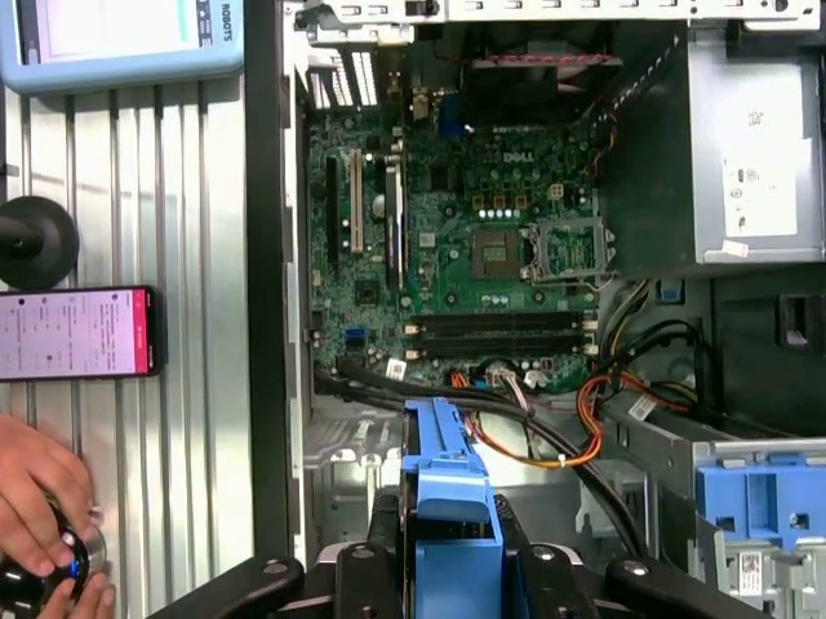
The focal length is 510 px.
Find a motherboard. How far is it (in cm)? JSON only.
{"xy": [457, 245], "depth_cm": 43.8}
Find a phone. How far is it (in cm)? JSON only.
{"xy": [93, 332], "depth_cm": 43.8}
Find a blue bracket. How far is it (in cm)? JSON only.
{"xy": [457, 568], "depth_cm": 12.1}
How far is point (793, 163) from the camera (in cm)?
29.8
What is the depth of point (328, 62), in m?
0.34
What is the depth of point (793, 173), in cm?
29.8
